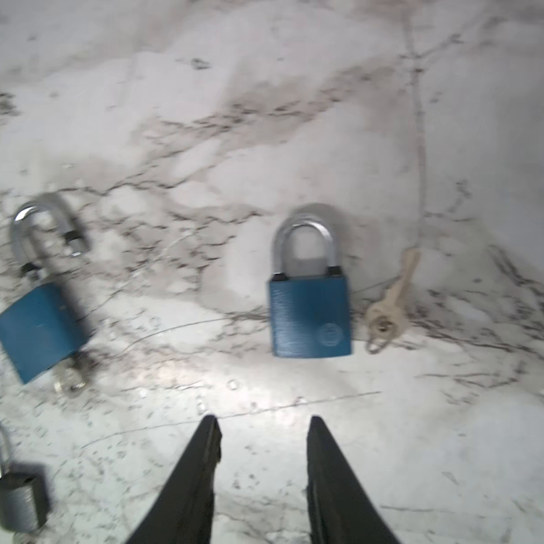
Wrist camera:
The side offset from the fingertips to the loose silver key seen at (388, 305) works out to 6 cm to the right.
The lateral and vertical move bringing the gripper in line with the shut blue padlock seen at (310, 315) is 2 cm to the right and 1 cm up.
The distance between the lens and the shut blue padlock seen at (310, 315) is 14 cm.
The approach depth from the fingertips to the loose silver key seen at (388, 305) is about 6 cm.
